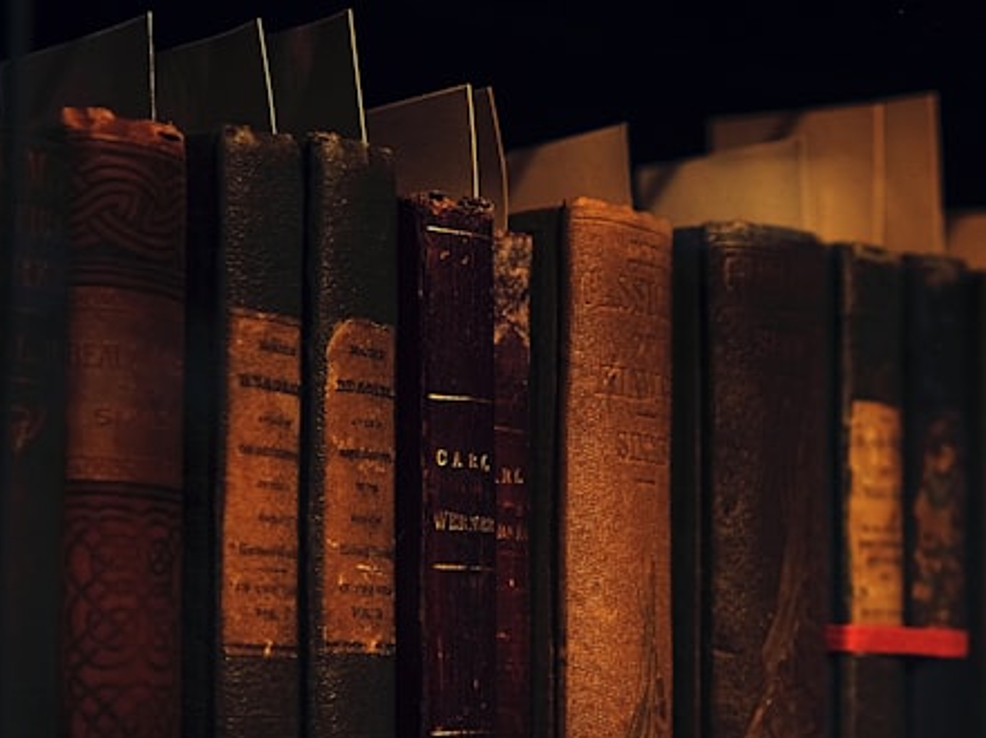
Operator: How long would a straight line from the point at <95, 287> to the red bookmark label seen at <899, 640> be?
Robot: around 25.8 cm
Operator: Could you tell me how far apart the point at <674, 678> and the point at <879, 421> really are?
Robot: around 9.7 cm
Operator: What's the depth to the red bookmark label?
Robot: around 116.1 cm
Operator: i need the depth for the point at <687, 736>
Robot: around 111.1 cm
